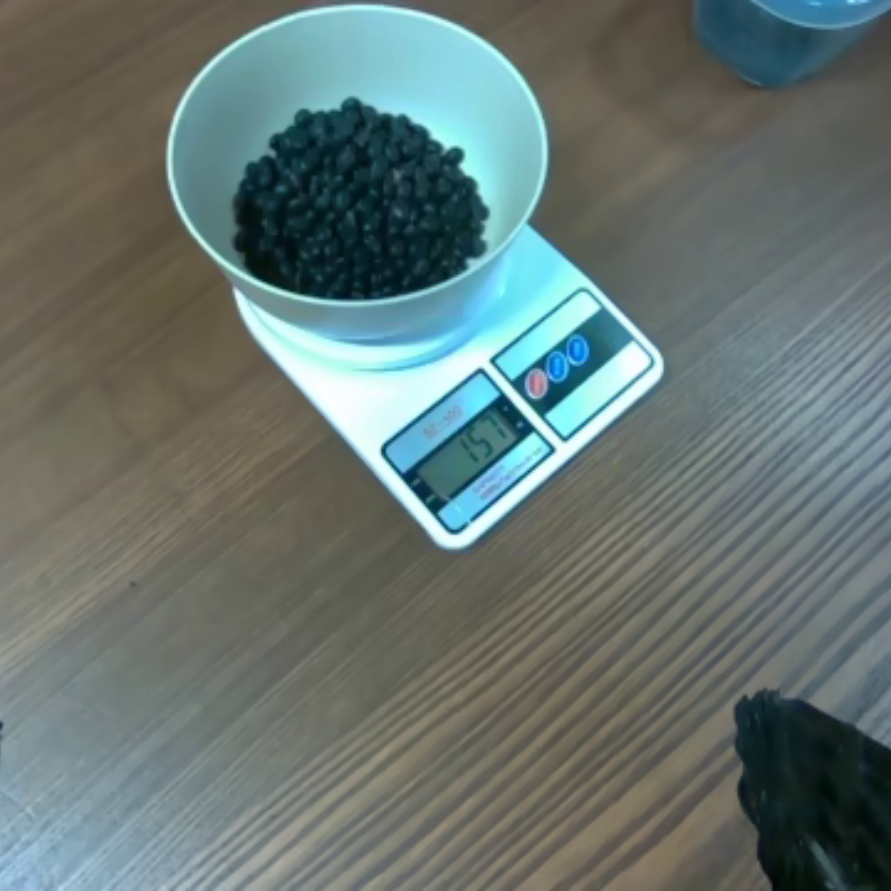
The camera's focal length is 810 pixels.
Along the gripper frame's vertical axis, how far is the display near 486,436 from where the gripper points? Down 9.5cm
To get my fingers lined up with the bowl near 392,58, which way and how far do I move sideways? Right 0.3cm
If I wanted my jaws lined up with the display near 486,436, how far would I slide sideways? Right 4.8cm
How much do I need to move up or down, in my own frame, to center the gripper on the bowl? Up 7.1cm
